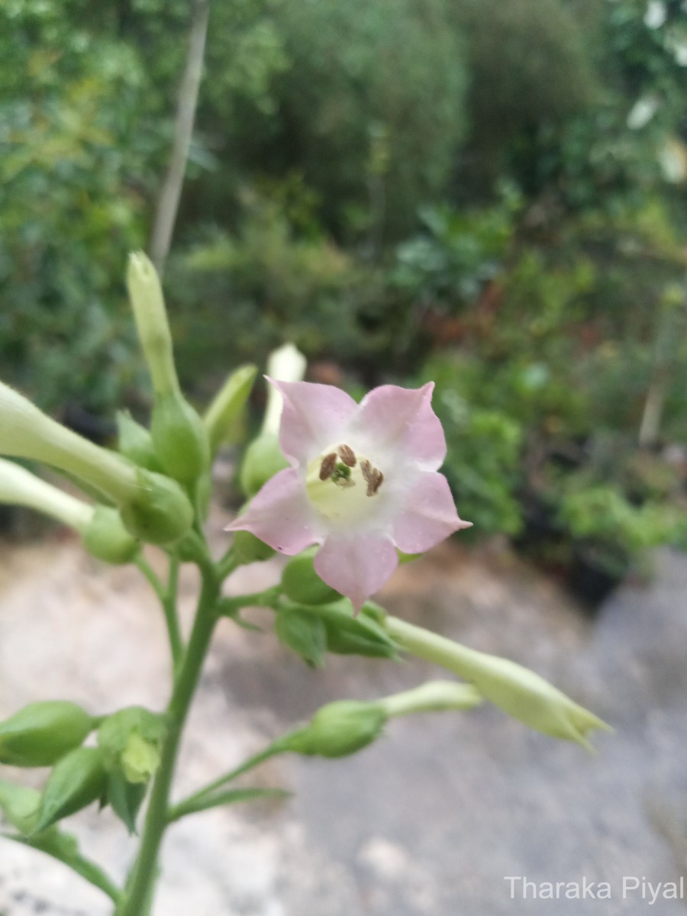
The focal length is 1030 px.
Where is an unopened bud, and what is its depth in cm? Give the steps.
Location: (152, 322)
Endpoints: (136, 251), (166, 392)
Size in the image = sqrt((166 - 136)^2 + (392 - 251)^2) = 144 px
Actual size ≈ 2.1 cm
Depth = focal length * actual size / size in the image = 1030 * 2.1 / 144 = 15.0 cm
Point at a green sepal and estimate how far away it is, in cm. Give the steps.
Location: (339, 729)
Endpoints: (287, 746), (385, 714)
Size in the image = sqrt((385 - 287)^2 + (746 - 714)^2) = 103 px
Actual size ≈ 1.6 cm
Depth = focal length * actual size / size in the image = 1030 * 1.6 / 103 = 16.0 cm
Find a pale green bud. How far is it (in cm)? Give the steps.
Location: (503, 684)
Endpoints: (384, 622), (611, 730)
Size in the image = sqrt((611 - 384)^2 + (730 - 622)^2) = 251 px
Actual size ≈ 3.7 cm
Depth = focal length * actual size / size in the image = 1030 * 3.7 / 251 = 15.2 cm
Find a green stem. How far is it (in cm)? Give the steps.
Location: (224, 779)
Endpoints: (168, 817), (282, 741)
Size in the image = sqrt((282 - 168)^2 + (817 - 741)^2) = 137 px
Actual size ≈ 2.2 cm
Depth = focal length * actual size / size in the image = 1030 * 2.2 / 137 = 16.5 cm
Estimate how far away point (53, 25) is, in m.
0.162
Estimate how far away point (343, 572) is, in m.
0.116
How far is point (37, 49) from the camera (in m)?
0.164
